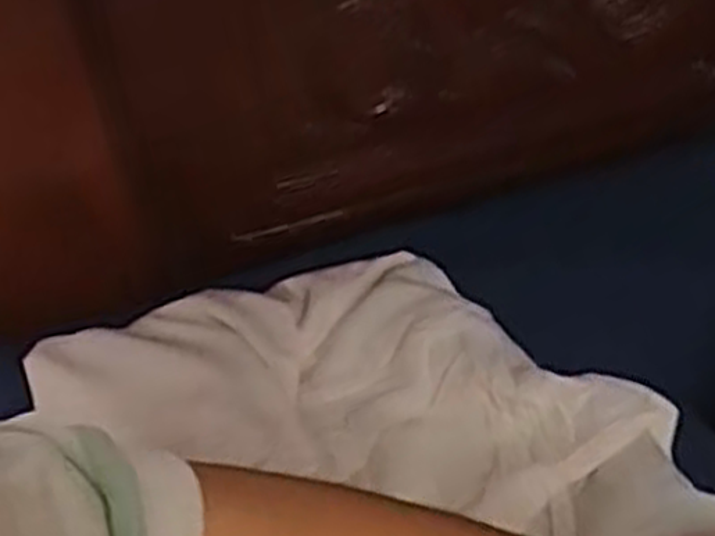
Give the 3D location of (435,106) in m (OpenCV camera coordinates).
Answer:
(0.047, -0.098, 0.667)

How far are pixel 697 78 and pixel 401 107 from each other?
18.8 centimetres

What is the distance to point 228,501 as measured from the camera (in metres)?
0.31

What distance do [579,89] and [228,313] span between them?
26.2 cm

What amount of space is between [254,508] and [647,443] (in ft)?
0.85

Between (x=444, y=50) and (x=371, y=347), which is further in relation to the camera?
(x=444, y=50)

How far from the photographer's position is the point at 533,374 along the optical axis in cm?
54.4

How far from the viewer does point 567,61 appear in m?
0.67

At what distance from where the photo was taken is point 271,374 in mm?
539

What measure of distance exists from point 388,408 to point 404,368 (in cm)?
2.3

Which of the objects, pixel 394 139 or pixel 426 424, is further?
pixel 394 139

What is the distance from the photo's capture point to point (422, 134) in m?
0.68

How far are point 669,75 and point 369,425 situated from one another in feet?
1.00

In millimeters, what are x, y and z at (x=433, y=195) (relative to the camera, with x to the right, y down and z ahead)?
(49, -46, 698)

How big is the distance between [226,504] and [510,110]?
427mm

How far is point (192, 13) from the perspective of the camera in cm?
66.2

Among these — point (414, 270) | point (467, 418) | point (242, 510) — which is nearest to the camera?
point (242, 510)

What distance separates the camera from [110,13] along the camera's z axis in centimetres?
64.4

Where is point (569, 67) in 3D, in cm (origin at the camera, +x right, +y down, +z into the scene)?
(13.0, -12.3, 67.4)

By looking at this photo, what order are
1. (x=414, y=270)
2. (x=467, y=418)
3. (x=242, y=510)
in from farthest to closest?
(x=414, y=270) > (x=467, y=418) > (x=242, y=510)

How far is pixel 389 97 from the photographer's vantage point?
2.150ft

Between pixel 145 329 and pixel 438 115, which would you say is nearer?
pixel 145 329

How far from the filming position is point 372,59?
2.078 ft
